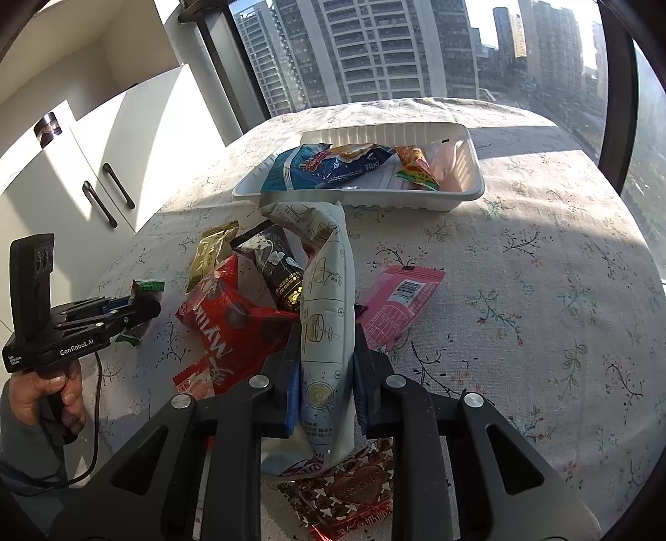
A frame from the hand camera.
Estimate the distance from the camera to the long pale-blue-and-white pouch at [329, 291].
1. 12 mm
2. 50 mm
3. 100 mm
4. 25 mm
3
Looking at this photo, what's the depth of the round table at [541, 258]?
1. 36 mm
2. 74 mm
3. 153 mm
3
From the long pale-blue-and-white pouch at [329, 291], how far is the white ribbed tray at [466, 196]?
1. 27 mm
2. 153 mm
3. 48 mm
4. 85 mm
2
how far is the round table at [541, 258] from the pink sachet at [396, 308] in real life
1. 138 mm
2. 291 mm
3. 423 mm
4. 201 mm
1
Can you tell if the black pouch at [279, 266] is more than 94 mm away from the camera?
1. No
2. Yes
2
